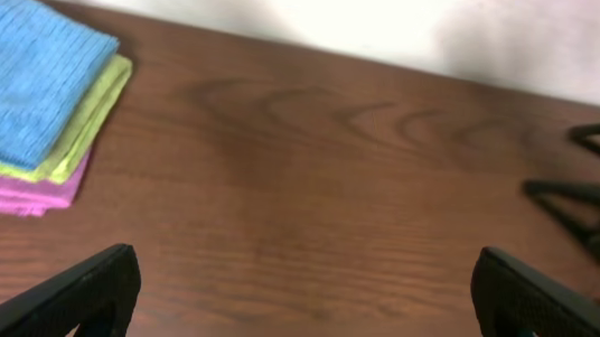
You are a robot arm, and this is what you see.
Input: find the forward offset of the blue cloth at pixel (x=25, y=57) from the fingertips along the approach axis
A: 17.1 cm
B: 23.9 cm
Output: B
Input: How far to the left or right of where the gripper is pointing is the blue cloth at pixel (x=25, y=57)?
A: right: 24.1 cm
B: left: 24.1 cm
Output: B
